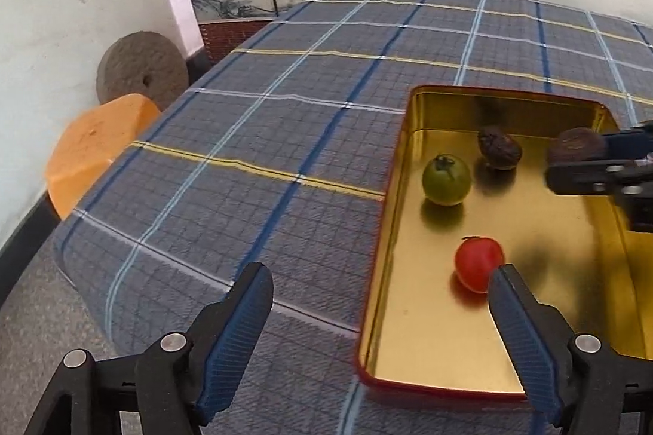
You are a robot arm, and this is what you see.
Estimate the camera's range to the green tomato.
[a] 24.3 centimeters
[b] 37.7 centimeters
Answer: a
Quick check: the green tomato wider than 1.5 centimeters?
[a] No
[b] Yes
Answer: b
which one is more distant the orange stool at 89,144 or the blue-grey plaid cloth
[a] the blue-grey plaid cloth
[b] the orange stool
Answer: b
